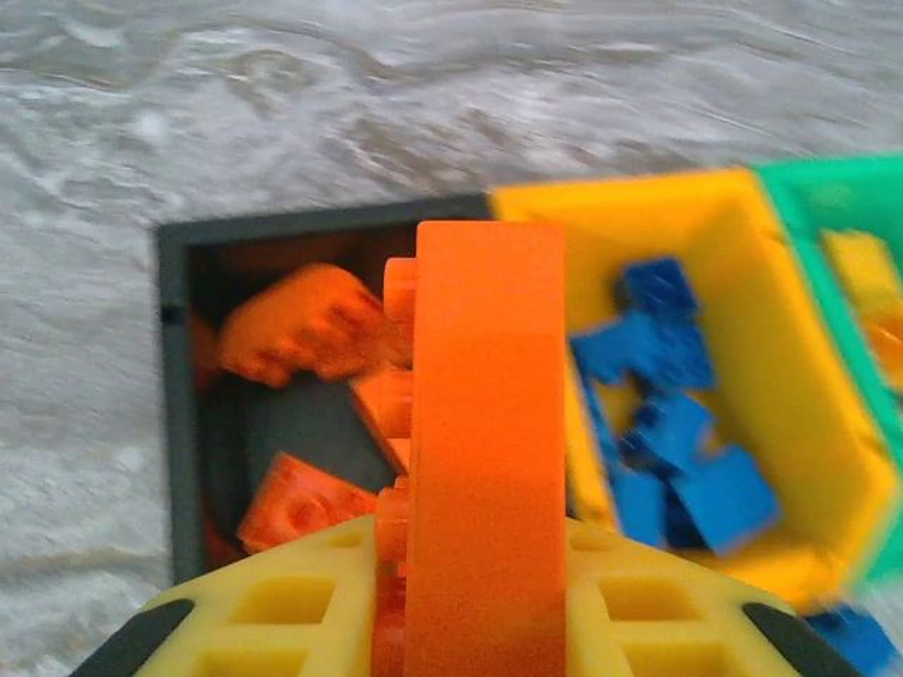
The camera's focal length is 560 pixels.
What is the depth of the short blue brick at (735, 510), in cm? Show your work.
True size ~ 3.5 cm
Edges: (706, 463), (752, 538)
Apparent size = sqrt((752 - 706)**2 + (538 - 463)**2) = 88 px
Depth = focal length * true size / apparent size = 560 * 3.5 / 88 = 22.3 cm
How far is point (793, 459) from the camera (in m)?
0.230
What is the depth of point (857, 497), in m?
0.204
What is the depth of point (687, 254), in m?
0.272
